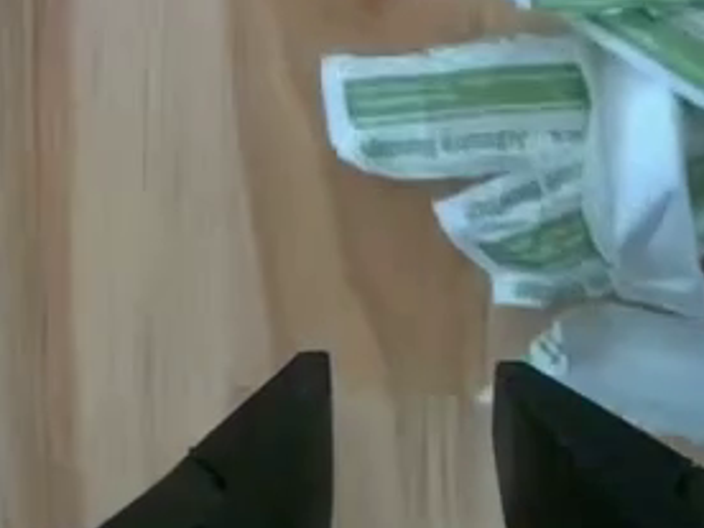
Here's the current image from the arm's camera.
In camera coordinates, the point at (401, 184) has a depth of 0.132 m.
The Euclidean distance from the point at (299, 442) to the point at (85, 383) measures 0.077 m.
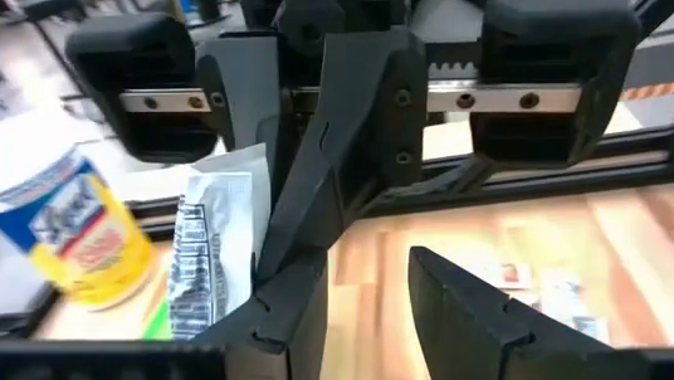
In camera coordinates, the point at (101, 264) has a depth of 0.440 m.
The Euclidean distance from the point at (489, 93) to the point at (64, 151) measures 0.410 m.
